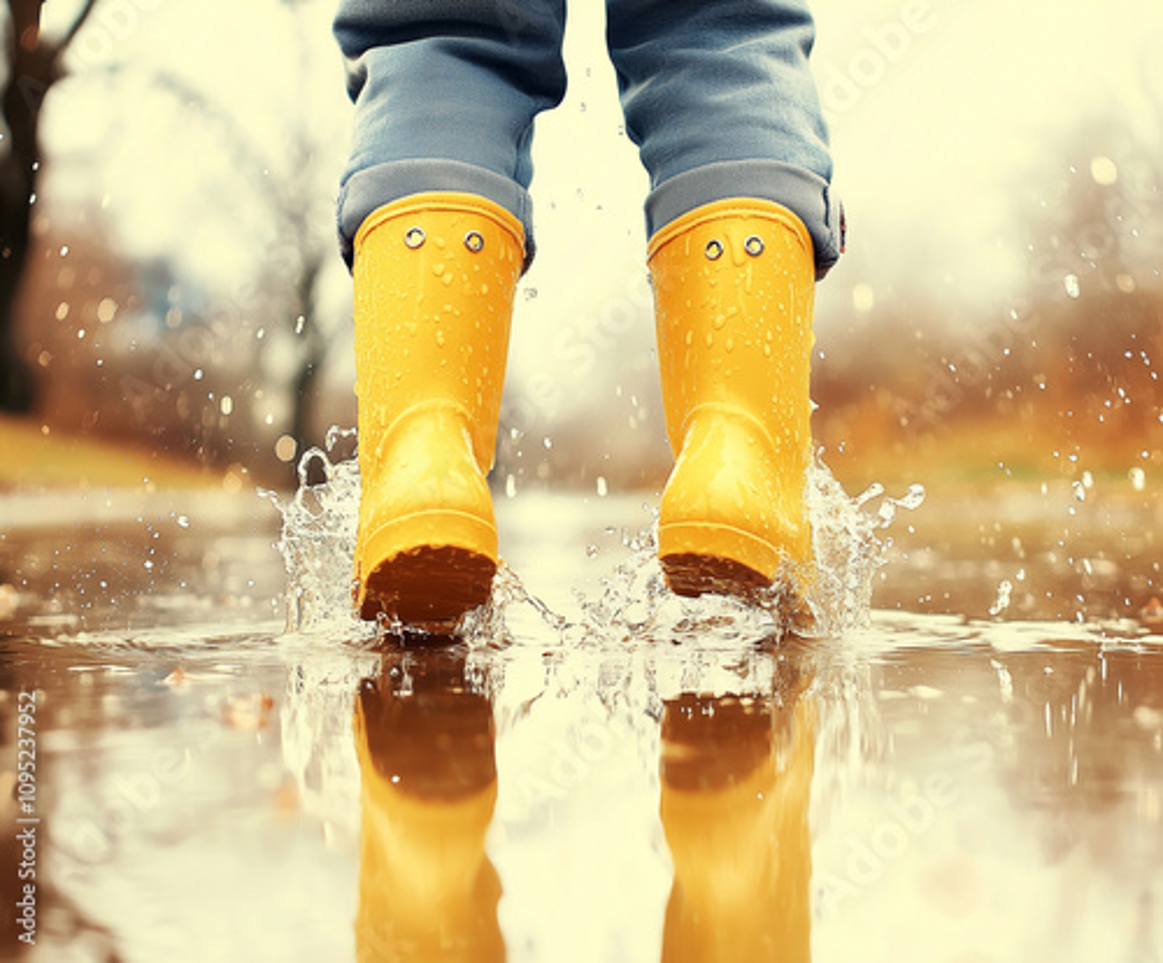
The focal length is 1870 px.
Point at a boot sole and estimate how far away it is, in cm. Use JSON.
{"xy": [429, 568], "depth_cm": 92.9}
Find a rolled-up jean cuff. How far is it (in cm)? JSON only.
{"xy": [757, 187], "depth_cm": 98.9}
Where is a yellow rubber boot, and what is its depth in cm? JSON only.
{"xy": [429, 398], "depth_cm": 97.8}
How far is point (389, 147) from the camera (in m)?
0.99
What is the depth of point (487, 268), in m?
0.99
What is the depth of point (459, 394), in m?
0.99
